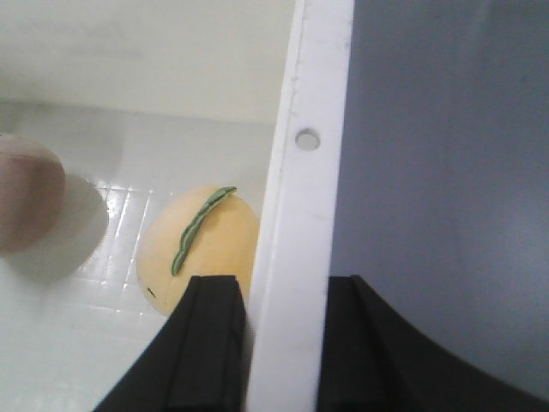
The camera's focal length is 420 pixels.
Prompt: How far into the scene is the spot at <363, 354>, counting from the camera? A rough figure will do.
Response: Along the camera's viewing axis, the spot at <363, 354> is 8 cm out.

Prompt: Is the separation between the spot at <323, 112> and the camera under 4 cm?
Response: Nope.

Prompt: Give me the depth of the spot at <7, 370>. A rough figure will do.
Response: The spot at <7, 370> is at a depth of 31 cm.

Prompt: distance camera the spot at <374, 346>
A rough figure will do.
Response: The depth of the spot at <374, 346> is 8 cm.

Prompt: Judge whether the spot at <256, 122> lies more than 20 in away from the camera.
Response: Nope.

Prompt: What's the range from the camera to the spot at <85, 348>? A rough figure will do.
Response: The spot at <85, 348> appears at a camera distance of 30 cm.

